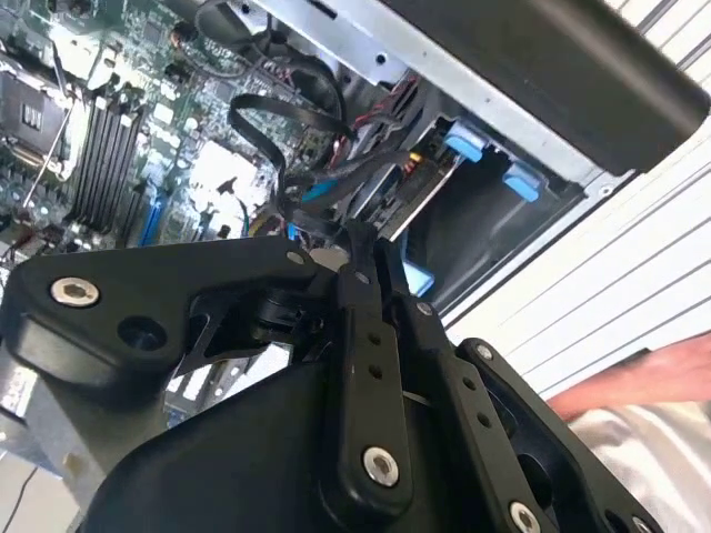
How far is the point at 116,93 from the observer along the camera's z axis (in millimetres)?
342

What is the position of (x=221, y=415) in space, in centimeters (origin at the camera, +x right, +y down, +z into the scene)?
(-2.1, 2.4, 7.0)

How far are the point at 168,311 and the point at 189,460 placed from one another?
27 millimetres

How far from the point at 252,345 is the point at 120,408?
0.039 metres

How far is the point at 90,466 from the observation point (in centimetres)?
6.2

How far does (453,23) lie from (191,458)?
0.146 m

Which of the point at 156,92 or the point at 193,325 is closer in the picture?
the point at 193,325

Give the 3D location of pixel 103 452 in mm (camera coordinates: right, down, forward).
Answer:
(-36, 27, 63)

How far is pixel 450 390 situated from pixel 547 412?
2.9 cm

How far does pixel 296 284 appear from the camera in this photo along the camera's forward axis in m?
0.113

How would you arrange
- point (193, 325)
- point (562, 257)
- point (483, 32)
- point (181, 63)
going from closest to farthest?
point (193, 325)
point (483, 32)
point (181, 63)
point (562, 257)

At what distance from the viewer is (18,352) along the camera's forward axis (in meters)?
0.066

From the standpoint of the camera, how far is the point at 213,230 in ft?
1.357

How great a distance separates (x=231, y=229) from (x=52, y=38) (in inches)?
7.65

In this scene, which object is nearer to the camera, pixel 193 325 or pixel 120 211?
pixel 193 325

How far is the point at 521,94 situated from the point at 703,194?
26.1 centimetres

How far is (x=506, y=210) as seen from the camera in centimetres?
23.2

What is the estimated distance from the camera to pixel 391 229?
223 millimetres

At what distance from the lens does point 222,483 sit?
6.0 centimetres

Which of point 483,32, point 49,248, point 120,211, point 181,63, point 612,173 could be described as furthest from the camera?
point 49,248

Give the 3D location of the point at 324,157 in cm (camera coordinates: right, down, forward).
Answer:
(-2.2, -8.3, 34.0)

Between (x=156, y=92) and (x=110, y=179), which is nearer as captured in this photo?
(x=156, y=92)

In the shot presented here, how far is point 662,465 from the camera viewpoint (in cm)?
64.2
